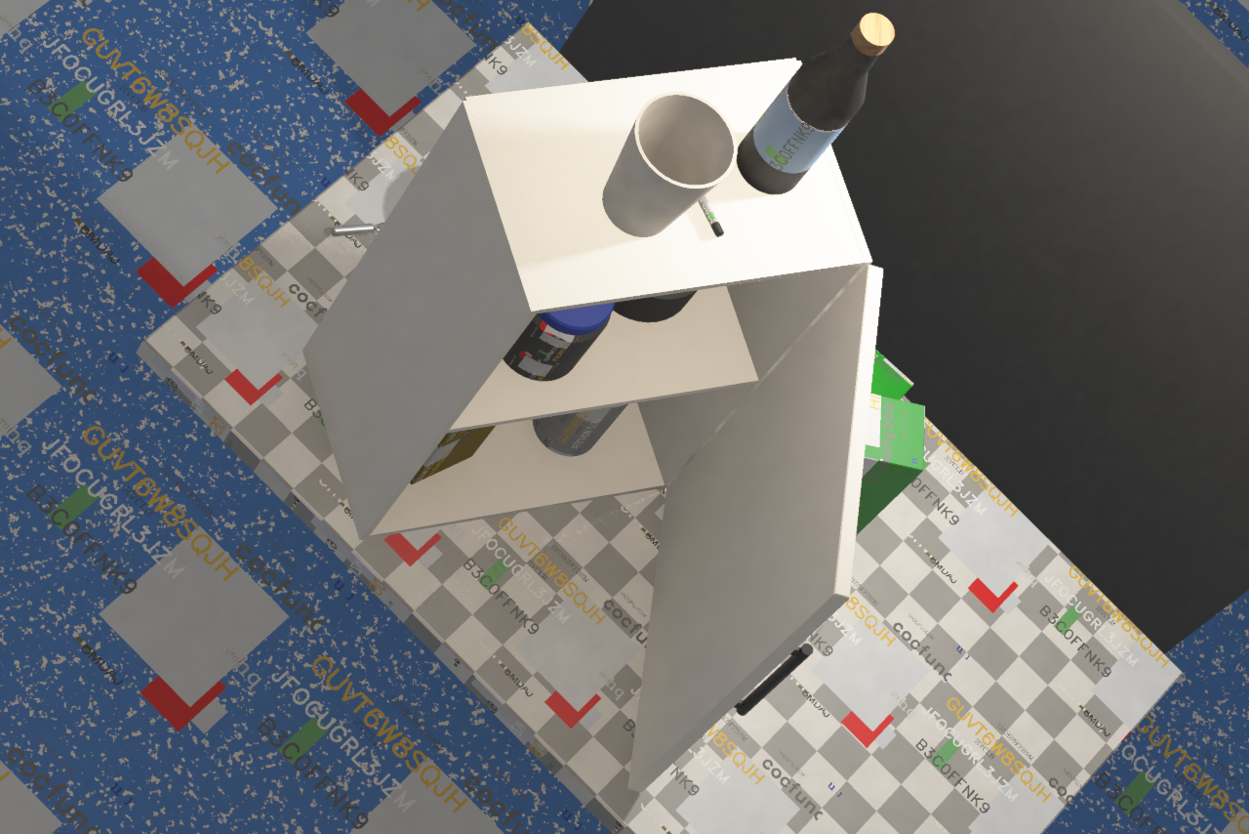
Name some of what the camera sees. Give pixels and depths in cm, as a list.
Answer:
- cup [668, 163]: 316.0 cm

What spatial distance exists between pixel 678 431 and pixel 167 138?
49.21 inches

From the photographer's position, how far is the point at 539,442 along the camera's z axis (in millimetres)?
3603

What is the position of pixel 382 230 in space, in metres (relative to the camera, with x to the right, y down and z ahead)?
(-0.214, -0.164, 3.347)

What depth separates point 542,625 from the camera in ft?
11.59

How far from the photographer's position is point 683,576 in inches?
137.87

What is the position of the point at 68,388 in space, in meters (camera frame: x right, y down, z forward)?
(-0.649, -0.034, 4.437)

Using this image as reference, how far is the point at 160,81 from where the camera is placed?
4.65 metres

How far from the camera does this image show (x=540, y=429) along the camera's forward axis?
3.59m

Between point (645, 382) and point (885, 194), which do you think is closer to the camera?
point (645, 382)

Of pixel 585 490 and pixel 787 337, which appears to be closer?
pixel 787 337

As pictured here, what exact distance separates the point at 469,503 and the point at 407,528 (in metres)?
0.07

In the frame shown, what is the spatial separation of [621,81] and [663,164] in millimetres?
96

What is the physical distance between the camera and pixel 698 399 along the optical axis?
3.54 m

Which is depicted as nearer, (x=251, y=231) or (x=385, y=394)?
(x=385, y=394)

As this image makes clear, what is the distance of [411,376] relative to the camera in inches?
131.30

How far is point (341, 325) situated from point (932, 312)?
0.84m

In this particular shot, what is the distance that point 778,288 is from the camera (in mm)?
3371
